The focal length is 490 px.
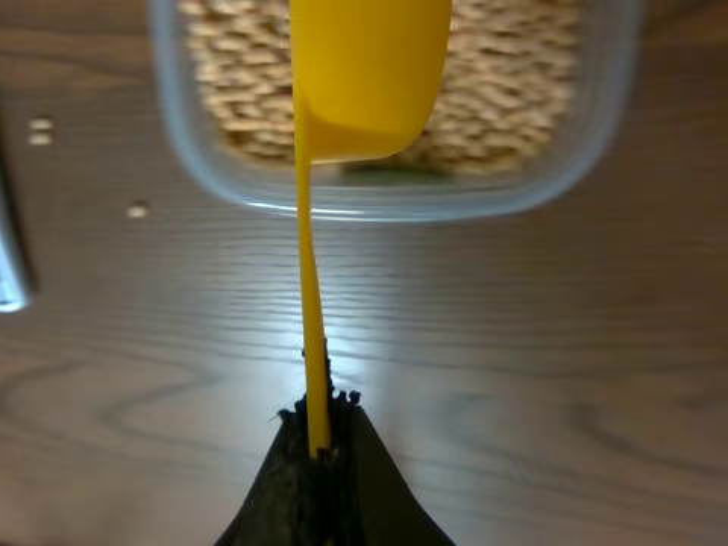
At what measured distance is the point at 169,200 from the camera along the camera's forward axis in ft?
0.90

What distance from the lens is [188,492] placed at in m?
0.35

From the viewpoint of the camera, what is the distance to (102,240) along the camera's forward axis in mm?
287

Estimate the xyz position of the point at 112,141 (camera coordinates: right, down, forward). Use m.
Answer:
(-0.142, -0.074, 0.264)

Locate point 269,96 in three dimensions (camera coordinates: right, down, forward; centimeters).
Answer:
(-3.8, -7.1, 19.4)

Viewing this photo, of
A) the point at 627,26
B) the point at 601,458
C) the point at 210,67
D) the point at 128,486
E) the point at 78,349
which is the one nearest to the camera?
the point at 627,26

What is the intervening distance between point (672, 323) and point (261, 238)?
0.717 ft

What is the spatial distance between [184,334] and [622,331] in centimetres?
25.1

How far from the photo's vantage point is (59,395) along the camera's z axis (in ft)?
1.10

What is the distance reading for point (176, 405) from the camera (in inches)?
12.83

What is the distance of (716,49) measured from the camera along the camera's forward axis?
221mm

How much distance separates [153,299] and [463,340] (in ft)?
0.62

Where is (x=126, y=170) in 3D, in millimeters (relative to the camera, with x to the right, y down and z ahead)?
(-137, -59, 270)

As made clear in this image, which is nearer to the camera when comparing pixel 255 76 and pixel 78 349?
pixel 255 76

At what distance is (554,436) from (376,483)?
26.4cm

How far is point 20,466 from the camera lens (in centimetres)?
36.9

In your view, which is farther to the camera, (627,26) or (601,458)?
(601,458)

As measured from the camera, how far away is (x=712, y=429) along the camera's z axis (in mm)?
284

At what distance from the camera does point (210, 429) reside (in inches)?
12.99

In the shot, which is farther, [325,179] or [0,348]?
[0,348]

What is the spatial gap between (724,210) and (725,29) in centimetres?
7.8

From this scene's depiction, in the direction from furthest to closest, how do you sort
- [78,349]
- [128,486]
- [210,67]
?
[128,486] > [78,349] > [210,67]

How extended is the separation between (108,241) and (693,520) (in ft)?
1.26
